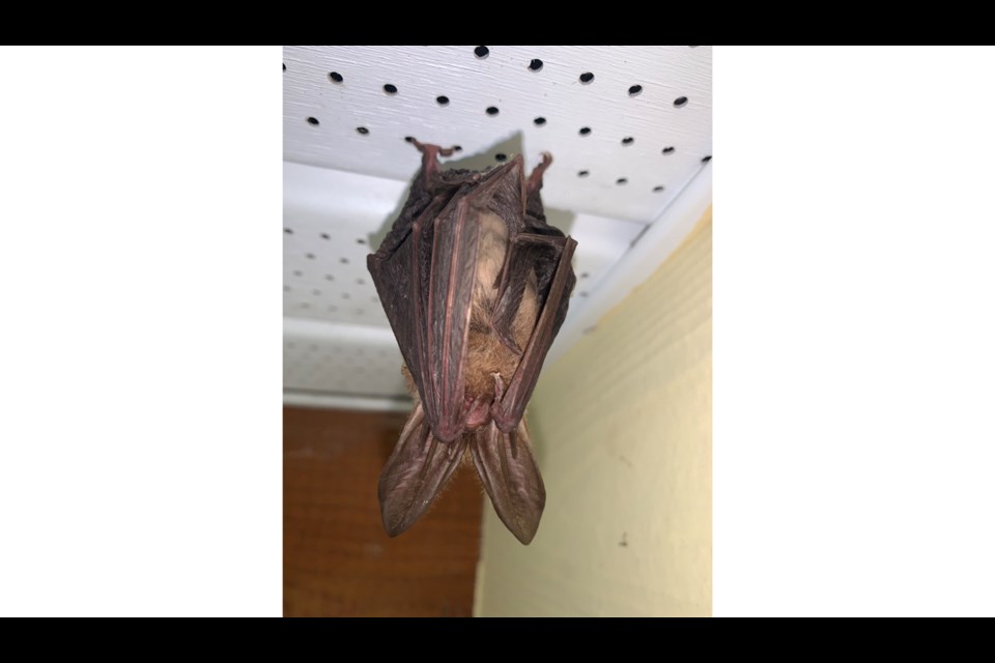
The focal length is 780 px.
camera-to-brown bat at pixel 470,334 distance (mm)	171
